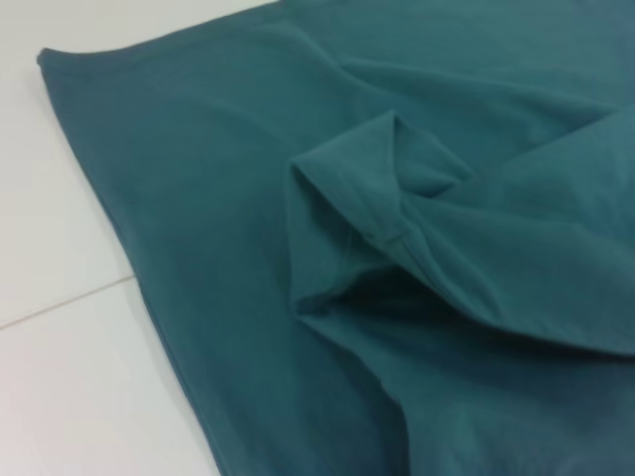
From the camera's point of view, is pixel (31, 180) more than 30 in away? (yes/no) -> No
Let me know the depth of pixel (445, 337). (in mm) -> 254 mm
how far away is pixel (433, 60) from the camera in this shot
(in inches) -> 15.5 in
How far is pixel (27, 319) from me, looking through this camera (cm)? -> 27.5 cm
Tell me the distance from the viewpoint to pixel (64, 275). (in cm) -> 29.2 cm
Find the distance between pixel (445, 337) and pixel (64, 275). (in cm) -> 18.0 cm
